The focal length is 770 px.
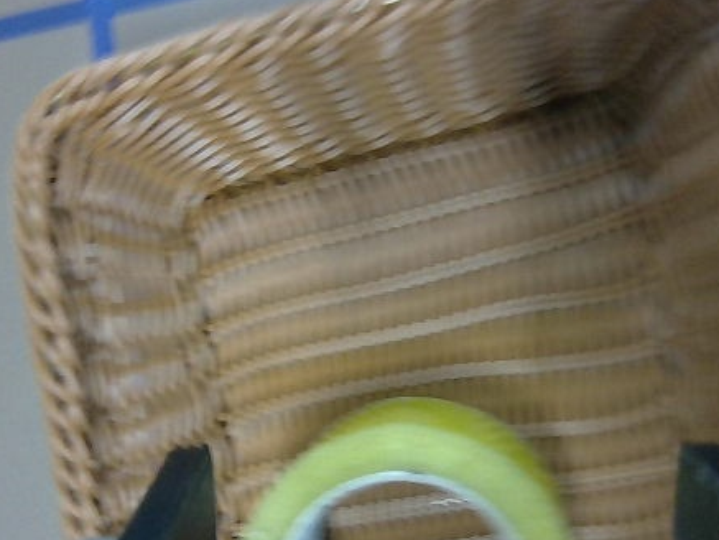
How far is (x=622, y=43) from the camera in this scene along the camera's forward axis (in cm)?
25.8

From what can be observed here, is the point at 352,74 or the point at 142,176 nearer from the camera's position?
the point at 352,74

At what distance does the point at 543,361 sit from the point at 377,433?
0.078m

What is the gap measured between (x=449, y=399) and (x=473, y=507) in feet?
0.146

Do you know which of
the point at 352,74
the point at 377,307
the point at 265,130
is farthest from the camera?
the point at 377,307

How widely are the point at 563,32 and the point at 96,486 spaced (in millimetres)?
222

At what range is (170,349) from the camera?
30.7 cm

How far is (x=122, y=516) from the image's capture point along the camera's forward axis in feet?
0.916

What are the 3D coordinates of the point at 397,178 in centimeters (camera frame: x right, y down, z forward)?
(1.5, -3.6, 30.1)

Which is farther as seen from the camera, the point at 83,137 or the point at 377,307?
the point at 377,307

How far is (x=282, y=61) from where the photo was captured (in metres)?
0.247

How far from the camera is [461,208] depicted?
0.973 feet

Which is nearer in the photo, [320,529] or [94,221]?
[94,221]

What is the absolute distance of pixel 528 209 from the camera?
0.957 ft

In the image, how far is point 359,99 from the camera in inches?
10.64

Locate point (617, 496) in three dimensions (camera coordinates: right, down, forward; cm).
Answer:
(9.9, 8.7, 29.0)

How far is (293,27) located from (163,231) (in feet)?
0.357

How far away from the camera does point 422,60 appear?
0.253 meters

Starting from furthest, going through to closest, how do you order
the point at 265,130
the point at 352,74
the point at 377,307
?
the point at 377,307 → the point at 265,130 → the point at 352,74

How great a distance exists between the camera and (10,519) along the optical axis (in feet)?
1.143

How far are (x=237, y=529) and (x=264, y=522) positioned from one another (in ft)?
0.177

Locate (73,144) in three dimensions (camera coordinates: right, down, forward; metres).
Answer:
(-0.099, -0.044, 0.272)

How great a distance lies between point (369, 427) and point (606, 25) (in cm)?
15.4
